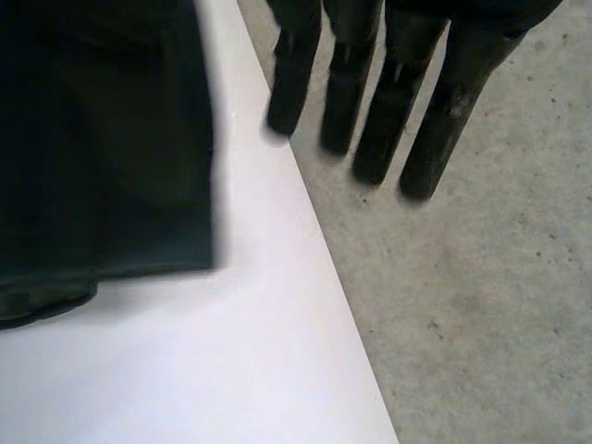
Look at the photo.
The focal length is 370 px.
From the camera, how far is the spot at pixel (558, 419)? In cm, please.

approx. 50.3 cm

Camera distance of the spot at pixel (576, 126)? In cm, please.

approx. 46.8 cm

I want to know how far the spot at pixel (565, 70) is from the camera. In cm, please.

approx. 47.0 cm

Estimate the distance from the camera to the spot at pixel (481, 224). In cm, please.

approx. 53.1 cm

How far is the spot at pixel (571, 387) from me, looking through this camera? In cm, please.

approx. 49.3 cm

What is the distance between the camera and the spot at pixel (482, 141)? In cm, please.

approx. 52.2 cm

Please tell me the depth of the spot at pixel (577, 287) as seen from the camera. In cm, please.

approx. 48.0 cm

